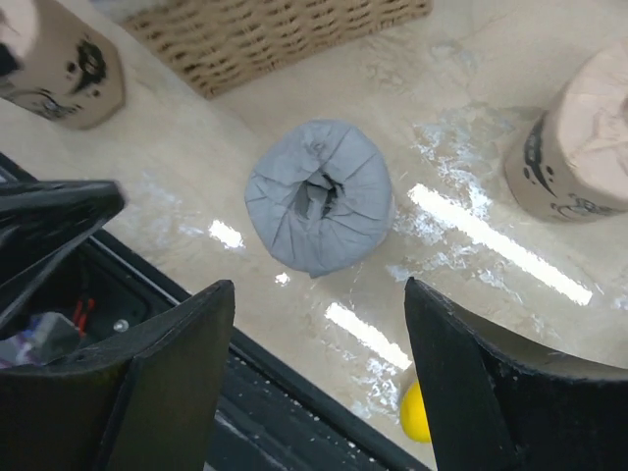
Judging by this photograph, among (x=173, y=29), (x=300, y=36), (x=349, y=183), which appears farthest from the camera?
(x=300, y=36)

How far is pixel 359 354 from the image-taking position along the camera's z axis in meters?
0.378

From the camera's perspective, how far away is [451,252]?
0.363 meters

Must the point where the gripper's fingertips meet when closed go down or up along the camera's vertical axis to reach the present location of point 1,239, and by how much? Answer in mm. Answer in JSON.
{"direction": "up", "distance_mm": 18}

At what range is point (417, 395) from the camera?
329mm

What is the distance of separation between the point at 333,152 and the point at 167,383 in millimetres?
206

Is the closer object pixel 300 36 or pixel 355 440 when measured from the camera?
pixel 300 36

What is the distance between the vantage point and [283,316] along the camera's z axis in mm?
392

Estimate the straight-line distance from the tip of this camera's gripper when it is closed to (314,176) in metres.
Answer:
0.136

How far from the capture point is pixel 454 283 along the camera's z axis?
0.362 meters

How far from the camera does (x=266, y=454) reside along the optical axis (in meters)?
0.388

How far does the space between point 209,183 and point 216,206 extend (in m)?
0.026

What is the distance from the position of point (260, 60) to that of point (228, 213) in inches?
6.05

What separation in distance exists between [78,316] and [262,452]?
24.9 centimetres

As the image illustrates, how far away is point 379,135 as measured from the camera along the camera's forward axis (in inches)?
14.82

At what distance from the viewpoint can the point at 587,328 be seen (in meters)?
0.341

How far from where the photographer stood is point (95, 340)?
1.377ft

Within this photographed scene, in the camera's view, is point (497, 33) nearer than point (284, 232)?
No

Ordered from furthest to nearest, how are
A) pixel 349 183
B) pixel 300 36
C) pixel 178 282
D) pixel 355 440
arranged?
1. pixel 178 282
2. pixel 355 440
3. pixel 300 36
4. pixel 349 183

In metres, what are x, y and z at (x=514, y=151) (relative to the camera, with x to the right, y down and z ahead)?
(0.165, -0.077, 0.328)

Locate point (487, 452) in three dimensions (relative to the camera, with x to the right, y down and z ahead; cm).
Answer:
(3.3, 4.2, 7.7)

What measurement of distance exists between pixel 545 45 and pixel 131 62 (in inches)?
16.68

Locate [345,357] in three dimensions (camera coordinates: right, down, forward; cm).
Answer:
(2.4, 11.4, 38.0)

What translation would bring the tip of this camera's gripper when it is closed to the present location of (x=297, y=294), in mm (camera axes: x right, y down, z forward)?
(-23, 36, 240)

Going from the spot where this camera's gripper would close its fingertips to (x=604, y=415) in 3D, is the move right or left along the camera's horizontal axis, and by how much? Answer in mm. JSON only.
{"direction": "right", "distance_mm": 38}

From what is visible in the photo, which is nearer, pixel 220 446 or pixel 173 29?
pixel 173 29

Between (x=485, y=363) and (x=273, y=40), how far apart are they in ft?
1.127
